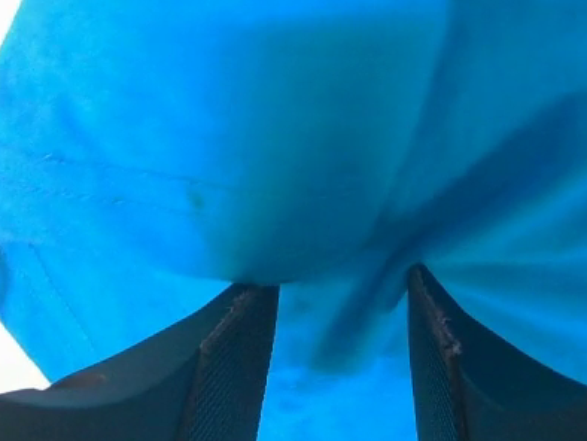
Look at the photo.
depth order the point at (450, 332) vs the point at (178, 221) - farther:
The point at (178, 221)
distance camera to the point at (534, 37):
12 centimeters
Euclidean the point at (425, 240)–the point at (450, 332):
5 centimeters
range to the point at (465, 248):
14 centimeters
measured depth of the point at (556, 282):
14 centimeters
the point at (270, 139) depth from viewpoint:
13 centimeters
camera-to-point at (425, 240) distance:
14 centimeters
